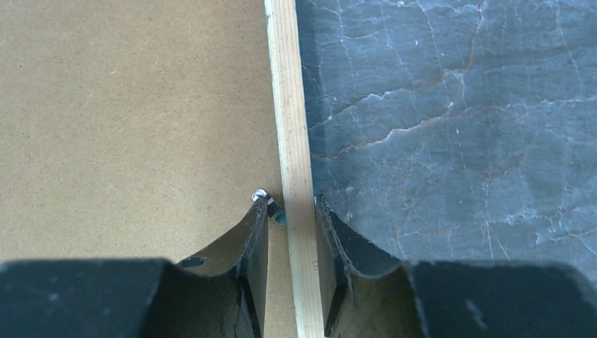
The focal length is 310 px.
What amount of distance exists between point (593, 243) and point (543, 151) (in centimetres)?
5.6

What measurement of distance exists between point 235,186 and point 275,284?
0.188ft

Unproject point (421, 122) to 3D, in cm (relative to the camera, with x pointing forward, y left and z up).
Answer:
(16.0, -6.4, 2.4)

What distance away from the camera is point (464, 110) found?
0.521 feet

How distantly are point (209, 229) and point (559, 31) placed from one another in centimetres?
20.9

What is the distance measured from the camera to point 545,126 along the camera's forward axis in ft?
0.519

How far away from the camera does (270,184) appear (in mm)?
161

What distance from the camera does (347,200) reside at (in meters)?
0.162

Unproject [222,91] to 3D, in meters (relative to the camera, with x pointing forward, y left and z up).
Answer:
(0.159, 0.040, 0.040)

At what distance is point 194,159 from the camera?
16.0 cm

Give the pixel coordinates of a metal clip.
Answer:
[273, 207]

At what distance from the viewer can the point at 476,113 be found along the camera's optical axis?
0.159 m

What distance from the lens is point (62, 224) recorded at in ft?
0.527

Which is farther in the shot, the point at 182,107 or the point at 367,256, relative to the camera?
the point at 182,107

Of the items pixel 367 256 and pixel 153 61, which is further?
pixel 153 61

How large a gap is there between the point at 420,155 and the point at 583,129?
0.085 m

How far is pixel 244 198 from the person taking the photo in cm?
16.2
